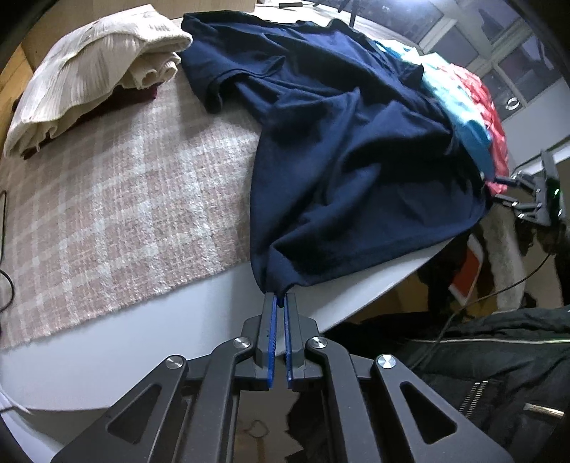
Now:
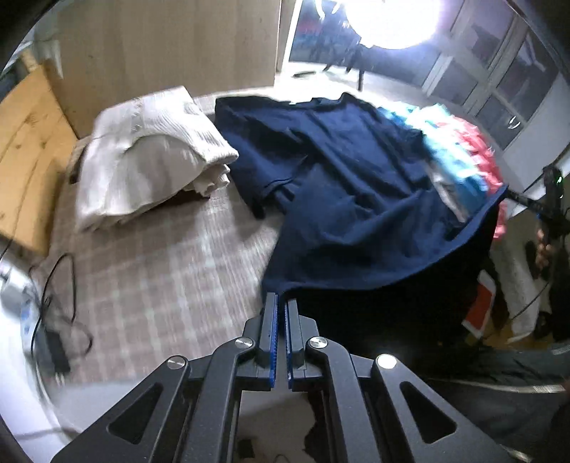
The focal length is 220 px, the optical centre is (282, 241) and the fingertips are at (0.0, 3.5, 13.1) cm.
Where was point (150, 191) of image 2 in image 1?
[82, 91]
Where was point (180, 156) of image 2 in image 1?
[122, 48]
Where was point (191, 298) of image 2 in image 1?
[109, 220]
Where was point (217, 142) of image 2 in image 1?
[168, 29]
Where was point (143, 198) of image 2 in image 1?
[73, 99]
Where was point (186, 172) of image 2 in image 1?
[124, 61]
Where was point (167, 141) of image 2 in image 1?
[112, 38]
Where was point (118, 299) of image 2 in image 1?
[36, 232]
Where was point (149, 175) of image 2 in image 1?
[86, 76]
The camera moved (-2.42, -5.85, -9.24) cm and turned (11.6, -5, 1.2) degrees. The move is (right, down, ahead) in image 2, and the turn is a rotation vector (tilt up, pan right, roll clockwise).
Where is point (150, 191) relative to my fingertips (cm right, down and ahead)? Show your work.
In image 1: (82, 91)
Lens distortion: too large to triangulate
Estimated depth ≈ 24.5 cm
Right of the camera ≈ -17.3 cm
Down from the camera ≈ -6.5 cm
Offset = (right, down, depth) − fingertips = (-17.3, -6.5, 24.5) − (0.0, 3.5, 13.1) = (-17.3, -10.0, 11.4) cm
Between the fingers? no
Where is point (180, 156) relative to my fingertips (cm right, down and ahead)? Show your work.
In image 1: (122, 48)
Lens distortion: too large to triangulate
Estimated depth ≈ 25.2 cm
Right of the camera ≈ -13.4 cm
Down from the camera ≈ -11.1 cm
Offset = (right, down, depth) − fingertips = (-13.4, -11.1, 25.2) − (0.0, 3.5, 13.1) = (-13.4, -14.6, 12.1) cm
Between the fingers? no
